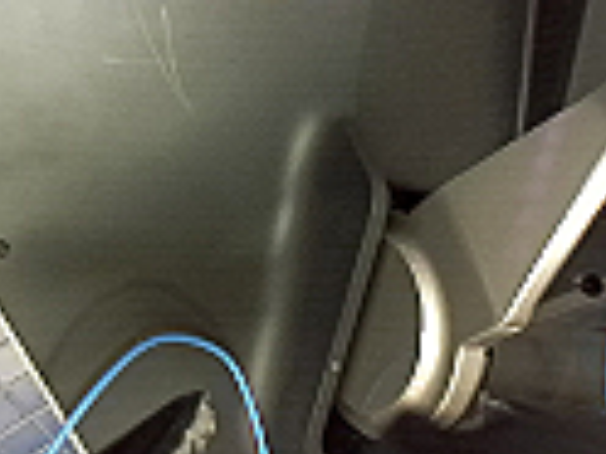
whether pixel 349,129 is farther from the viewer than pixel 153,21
yes

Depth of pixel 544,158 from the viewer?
0.199m

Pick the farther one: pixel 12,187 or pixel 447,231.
pixel 447,231

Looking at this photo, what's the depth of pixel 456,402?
0.212m

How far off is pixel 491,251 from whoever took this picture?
0.207m

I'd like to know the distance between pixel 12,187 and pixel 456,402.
0.228m

